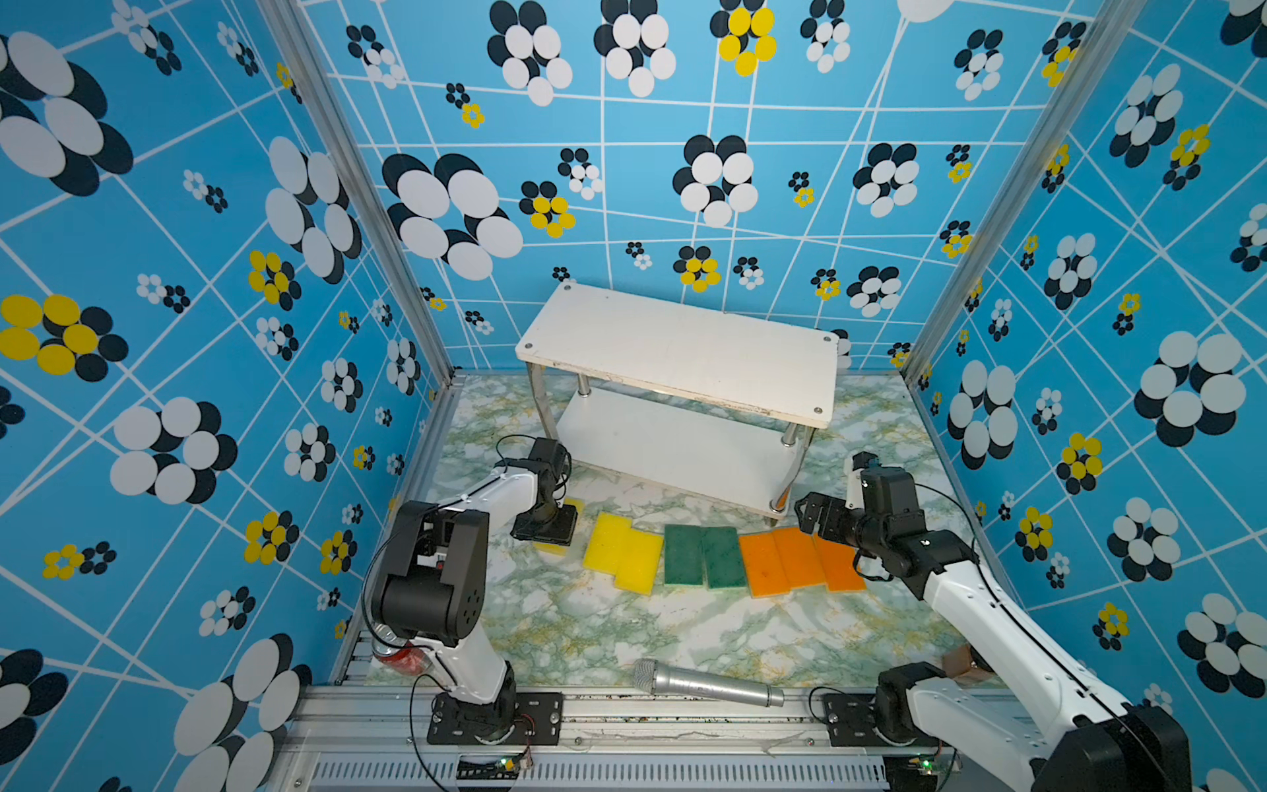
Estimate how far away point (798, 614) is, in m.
0.858
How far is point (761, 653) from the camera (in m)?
0.819
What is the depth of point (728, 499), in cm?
92.7
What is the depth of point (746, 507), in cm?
92.2
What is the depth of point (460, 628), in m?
0.483
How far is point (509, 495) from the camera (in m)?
0.617
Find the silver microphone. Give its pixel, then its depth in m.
(650, 674), 0.758 m
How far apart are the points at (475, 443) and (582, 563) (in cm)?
39.1
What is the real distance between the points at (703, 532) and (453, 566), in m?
0.549
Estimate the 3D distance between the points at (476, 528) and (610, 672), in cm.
44.9
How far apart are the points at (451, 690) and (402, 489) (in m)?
0.573
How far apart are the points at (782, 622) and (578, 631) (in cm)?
35.5
